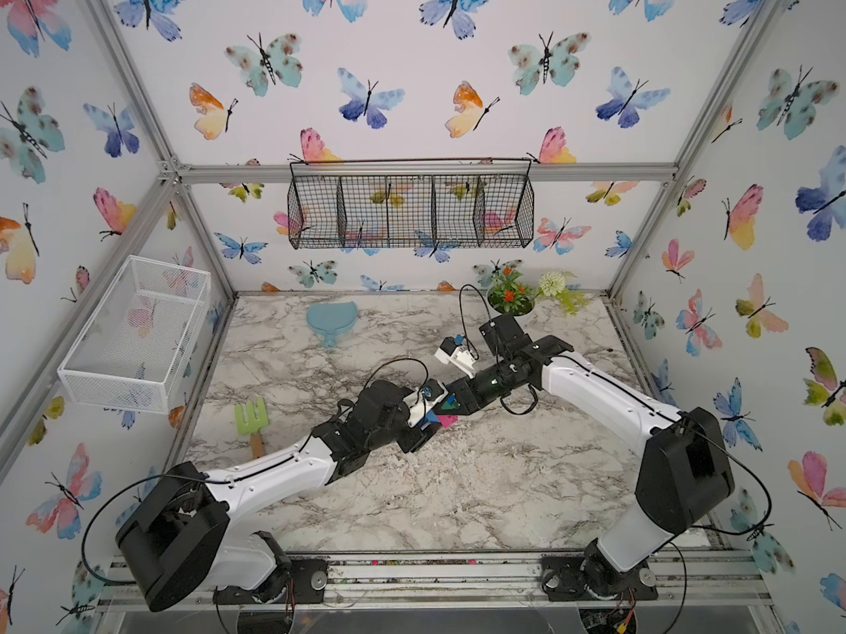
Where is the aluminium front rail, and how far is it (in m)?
(438, 582), 0.762 m
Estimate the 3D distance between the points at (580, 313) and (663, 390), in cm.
29.4
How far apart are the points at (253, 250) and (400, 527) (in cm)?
83.1
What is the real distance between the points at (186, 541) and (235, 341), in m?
0.774
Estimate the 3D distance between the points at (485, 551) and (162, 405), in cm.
66.0
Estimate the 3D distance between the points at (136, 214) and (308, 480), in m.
0.677
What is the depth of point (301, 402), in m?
0.998
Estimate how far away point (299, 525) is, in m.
0.820
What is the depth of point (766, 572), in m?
0.747
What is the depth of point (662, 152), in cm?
94.2
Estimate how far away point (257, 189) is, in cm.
100.7
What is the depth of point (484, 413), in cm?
97.9
